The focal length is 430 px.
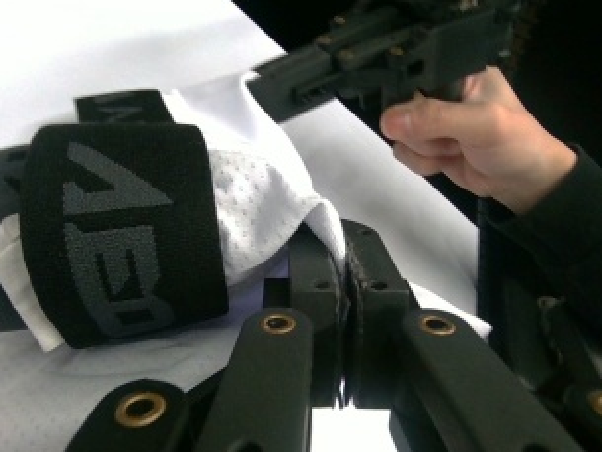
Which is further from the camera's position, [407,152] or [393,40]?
[407,152]

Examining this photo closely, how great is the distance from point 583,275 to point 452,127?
14.8 centimetres

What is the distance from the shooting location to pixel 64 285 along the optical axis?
10.1 centimetres

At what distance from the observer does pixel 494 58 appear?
20.8cm

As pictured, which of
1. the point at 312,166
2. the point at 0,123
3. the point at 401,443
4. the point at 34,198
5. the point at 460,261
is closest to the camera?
the point at 401,443

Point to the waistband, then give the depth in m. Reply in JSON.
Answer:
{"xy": [121, 229], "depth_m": 0.104}

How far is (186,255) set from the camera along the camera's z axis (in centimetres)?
10.9

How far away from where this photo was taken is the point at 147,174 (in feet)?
0.353

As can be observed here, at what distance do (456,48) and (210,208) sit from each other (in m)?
0.149

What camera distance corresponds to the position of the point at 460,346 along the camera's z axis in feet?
0.219

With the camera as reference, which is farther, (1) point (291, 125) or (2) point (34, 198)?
(1) point (291, 125)

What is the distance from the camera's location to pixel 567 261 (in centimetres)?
28.7

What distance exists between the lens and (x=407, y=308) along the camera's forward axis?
81 mm

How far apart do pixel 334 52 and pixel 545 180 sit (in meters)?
0.156

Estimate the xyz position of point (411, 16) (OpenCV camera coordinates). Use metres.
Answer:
(0.054, -0.102, 0.209)

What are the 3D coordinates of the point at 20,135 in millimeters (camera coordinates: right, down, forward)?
(-123, -40, 183)

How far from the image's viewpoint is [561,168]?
0.857ft

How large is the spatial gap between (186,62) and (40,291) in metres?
0.238
